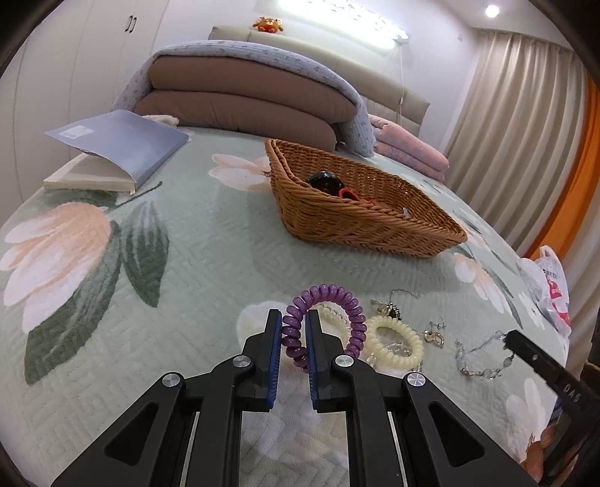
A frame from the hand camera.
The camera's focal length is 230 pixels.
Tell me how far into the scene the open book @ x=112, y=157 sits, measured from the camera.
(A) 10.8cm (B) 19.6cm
B
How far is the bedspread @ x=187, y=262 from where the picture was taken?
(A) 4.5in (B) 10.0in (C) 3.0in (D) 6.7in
D
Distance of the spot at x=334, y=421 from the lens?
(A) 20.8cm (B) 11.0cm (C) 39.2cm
B
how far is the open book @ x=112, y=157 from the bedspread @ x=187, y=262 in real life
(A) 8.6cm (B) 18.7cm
B
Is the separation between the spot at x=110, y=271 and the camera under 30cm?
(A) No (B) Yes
B
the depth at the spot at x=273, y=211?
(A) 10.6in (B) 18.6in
A
